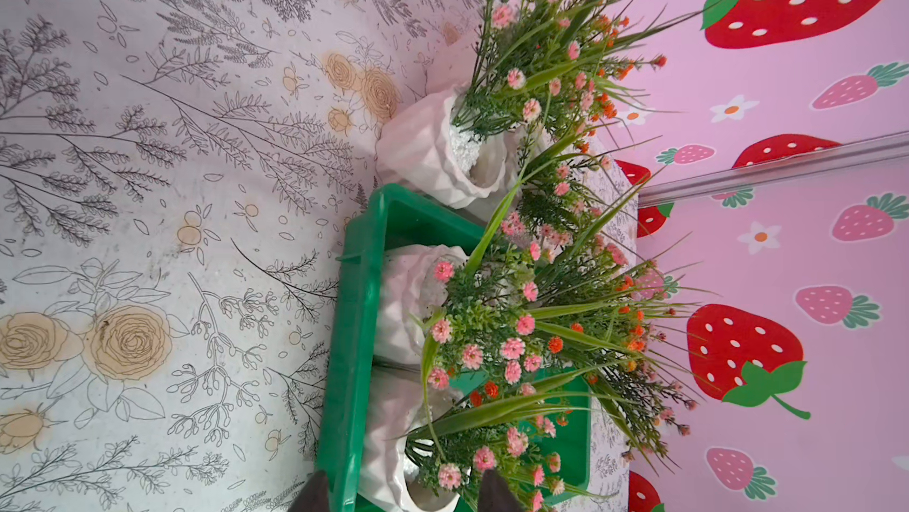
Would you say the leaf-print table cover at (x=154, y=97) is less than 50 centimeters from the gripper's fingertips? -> Yes
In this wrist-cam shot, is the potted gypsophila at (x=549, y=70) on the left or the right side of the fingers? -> right
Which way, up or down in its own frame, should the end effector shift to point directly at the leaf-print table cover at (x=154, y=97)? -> up
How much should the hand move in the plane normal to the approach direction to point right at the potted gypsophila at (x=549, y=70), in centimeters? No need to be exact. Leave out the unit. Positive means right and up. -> 8, 9
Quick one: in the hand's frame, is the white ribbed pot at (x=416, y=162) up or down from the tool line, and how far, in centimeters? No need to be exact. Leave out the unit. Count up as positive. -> 3
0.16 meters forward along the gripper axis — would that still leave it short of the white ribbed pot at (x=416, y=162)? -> Yes
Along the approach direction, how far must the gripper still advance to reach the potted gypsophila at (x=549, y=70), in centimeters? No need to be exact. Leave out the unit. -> 18
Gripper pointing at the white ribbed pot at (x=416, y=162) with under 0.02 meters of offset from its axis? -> No
